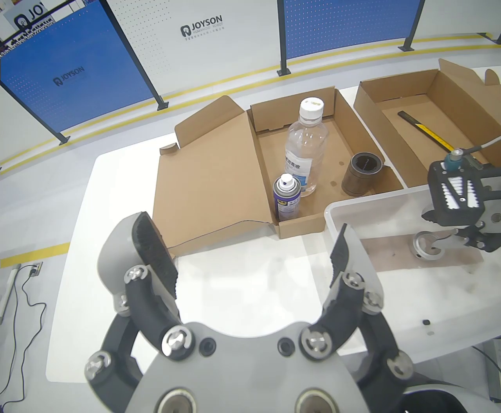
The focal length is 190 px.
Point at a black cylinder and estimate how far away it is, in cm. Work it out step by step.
Position in the image: (361, 174)
Edges: (347, 167), (374, 180)
Apparent size = √((374 - 347)² + (180 - 167)²) = 30 px
True size ≈ 4.9 cm
Depth = focal length · true size / apparent size = 190 · 4.9 / 30 = 31.0 cm
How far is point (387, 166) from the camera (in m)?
0.314
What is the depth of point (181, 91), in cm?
222.4
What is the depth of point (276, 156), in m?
0.447
